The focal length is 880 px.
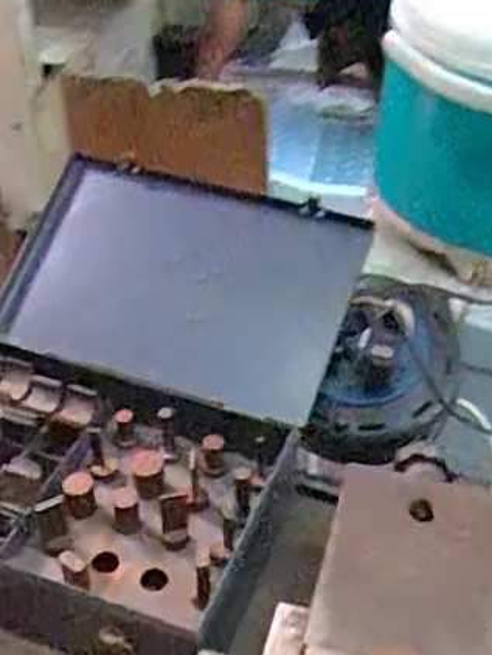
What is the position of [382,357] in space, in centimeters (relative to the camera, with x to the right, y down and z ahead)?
(10.7, 2.4, 68.7)

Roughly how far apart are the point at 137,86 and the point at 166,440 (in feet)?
5.58

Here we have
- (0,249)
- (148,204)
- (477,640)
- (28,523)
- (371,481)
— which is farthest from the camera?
(0,249)

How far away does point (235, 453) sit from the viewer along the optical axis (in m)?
0.68

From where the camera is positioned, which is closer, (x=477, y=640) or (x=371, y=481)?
(x=477, y=640)

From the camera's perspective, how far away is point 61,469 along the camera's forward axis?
67.0 centimetres

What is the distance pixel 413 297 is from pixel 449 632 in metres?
0.32

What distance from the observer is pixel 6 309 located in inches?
30.62

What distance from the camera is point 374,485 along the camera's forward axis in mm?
580

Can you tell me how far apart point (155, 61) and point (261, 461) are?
73.24 inches

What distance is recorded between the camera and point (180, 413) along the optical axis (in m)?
0.69

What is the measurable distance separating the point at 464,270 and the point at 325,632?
0.43m

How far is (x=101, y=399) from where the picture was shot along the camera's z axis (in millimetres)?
697

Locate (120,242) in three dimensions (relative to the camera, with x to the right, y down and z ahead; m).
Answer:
(-0.107, -0.072, 0.759)

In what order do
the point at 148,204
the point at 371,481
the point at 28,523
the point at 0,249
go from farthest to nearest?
1. the point at 0,249
2. the point at 148,204
3. the point at 28,523
4. the point at 371,481

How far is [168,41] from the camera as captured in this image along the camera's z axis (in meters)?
2.20

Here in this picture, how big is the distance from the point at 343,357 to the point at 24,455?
0.26 metres

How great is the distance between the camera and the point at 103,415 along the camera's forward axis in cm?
68.9

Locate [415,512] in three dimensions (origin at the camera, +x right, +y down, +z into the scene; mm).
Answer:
(111, 121, 572)

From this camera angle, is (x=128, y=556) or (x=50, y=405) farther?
(x=50, y=405)

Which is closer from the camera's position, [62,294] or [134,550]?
[134,550]

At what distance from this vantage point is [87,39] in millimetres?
1783

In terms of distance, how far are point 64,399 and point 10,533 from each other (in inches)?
4.47
